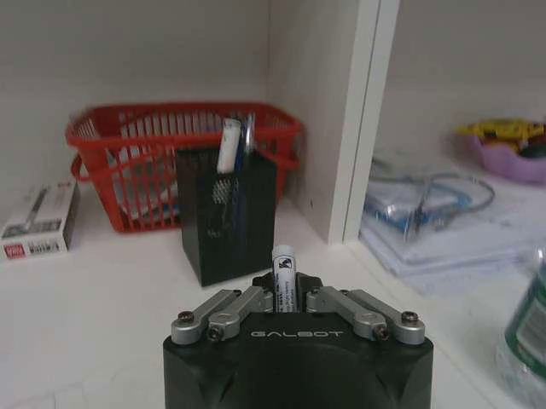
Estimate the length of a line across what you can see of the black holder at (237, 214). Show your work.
Actual span ~ 9.0 cm
Edges: (180, 218), (274, 212)
Span in the image = sqrt((274 - 180)**2 + (218 - 212)**2) = 94 px
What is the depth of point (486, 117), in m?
0.667
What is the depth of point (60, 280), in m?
0.303
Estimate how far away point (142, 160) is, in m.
0.317
